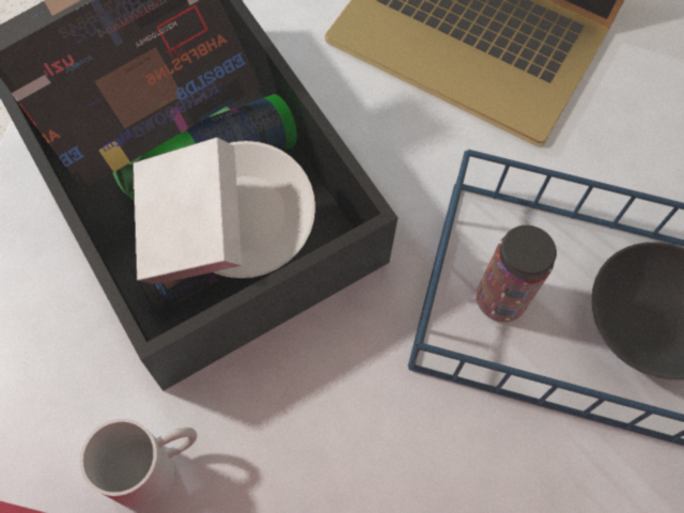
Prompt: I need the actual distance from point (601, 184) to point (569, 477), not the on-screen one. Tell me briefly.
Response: Around 32.5 cm.

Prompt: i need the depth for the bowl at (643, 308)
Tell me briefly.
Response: 93.9 cm or so.

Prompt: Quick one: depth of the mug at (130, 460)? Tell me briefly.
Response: The mug at (130, 460) sits about 85.6 cm away.

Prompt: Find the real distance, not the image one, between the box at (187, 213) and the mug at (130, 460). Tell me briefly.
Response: About 27.3 cm apart.

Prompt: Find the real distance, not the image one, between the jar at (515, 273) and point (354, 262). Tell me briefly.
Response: Around 18.0 cm.

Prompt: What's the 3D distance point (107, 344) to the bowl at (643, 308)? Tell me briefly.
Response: I'd say 62.0 cm.

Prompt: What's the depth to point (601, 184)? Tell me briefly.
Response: Looks like 90.9 cm.

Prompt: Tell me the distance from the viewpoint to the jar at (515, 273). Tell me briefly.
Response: I'd say 81.0 cm.

